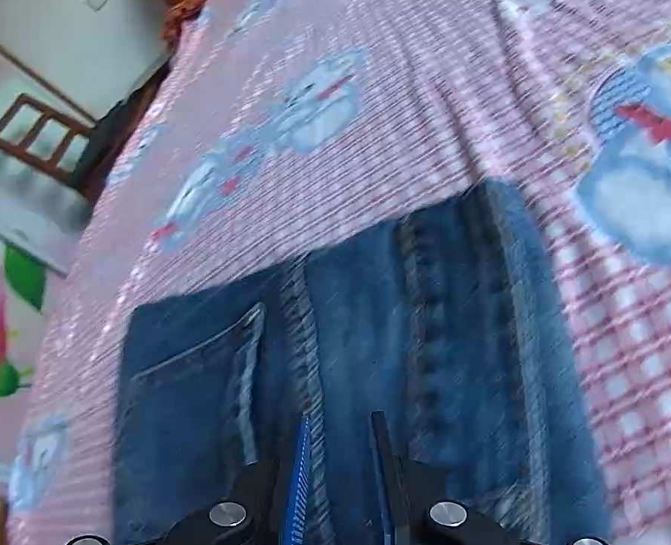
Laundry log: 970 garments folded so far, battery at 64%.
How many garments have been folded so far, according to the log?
970 garments
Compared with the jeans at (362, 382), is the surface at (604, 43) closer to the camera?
no
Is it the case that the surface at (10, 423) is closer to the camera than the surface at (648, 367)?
no
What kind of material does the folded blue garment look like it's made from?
It looks like it's made of denim.
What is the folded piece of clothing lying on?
It is lying on a pink-and-white checked sheet with cartoon figures printed on it.
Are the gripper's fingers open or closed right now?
The gripper is open, with a gap between its two fingers.
